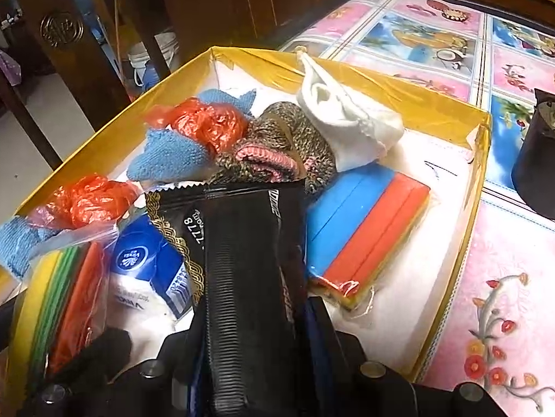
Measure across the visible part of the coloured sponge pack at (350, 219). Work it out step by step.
Actual size ≈ 4.6 cm
Edges: (319, 197), (394, 251)
Apparent size = √((394 - 319)² + (251 - 197)²) = 92 px
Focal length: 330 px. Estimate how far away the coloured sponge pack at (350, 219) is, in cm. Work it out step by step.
Distance from the camera = focal length × actual size / apparent size = 330 × 4.6 / 92 = 16.5 cm
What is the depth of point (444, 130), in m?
0.192
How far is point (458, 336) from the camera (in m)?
0.133
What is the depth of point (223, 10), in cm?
125.5
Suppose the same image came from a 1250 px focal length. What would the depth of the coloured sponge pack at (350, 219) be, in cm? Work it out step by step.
Distance from the camera = focal length × actual size / apparent size = 1250 × 4.6 / 92 = 62.5 cm
